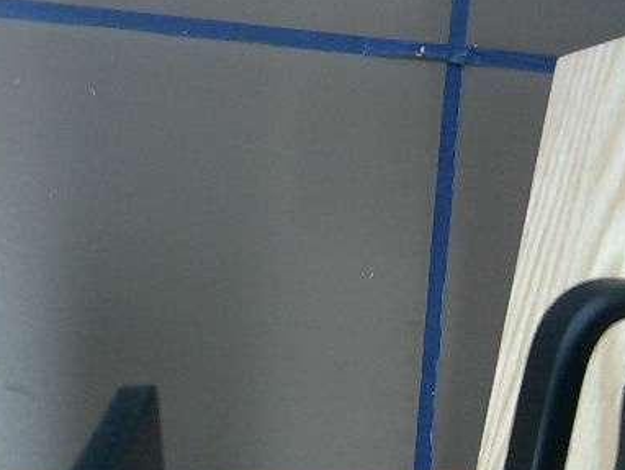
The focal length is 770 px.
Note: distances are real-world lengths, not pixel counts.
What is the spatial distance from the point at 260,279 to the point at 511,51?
0.181 meters

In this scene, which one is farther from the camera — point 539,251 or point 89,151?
point 89,151

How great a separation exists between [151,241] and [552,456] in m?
0.271

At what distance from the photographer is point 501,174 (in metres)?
0.412

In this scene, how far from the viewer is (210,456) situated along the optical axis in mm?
396

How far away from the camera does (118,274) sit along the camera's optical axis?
38.1 cm

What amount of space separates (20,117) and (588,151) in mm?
266

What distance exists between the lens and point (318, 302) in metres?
0.400

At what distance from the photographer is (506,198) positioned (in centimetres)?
41.3

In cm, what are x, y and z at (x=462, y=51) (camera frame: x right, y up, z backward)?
(7.9, 9.7, -40.3)

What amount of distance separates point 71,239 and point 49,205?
0.76 inches

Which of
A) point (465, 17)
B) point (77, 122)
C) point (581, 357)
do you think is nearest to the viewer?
point (581, 357)

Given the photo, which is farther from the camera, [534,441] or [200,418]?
[200,418]

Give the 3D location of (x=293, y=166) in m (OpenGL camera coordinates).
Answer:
(-0.010, 0.035, -0.392)

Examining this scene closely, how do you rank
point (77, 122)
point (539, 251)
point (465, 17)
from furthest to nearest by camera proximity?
point (465, 17) > point (77, 122) > point (539, 251)

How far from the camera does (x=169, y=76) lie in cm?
37.8

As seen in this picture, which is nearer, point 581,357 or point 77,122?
point 581,357

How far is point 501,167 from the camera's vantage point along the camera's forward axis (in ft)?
1.350

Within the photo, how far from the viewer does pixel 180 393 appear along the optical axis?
39.1 centimetres

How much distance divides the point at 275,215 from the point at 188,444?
12.5 centimetres

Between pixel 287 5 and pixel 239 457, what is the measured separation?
232 mm

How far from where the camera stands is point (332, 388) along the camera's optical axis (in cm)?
40.5

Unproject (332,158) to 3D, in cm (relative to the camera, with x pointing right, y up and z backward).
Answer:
(1.1, 4.0, -39.5)
